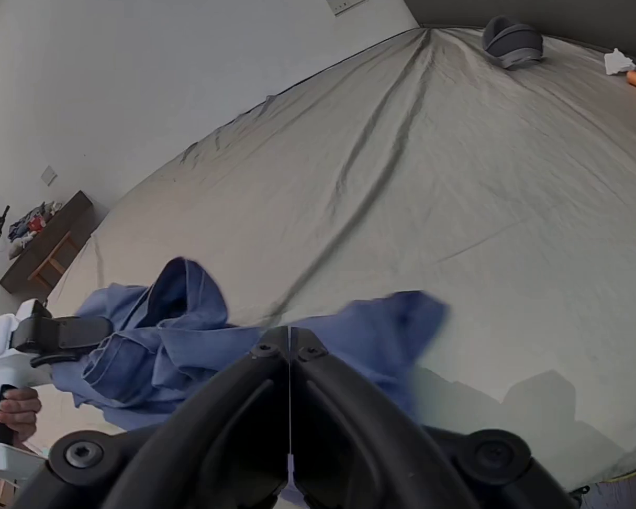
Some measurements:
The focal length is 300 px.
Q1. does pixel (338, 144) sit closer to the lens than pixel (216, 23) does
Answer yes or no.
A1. yes

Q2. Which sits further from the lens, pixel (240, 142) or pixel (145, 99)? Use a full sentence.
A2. Of pixel (145, 99) and pixel (240, 142), the one with the larger depth is pixel (145, 99).

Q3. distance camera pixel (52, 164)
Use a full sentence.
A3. The camera's distance to pixel (52, 164) comes out to 142.8 centimeters.

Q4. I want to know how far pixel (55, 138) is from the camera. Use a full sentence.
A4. In this image, the depth of pixel (55, 138) is roughly 130.8 centimeters.

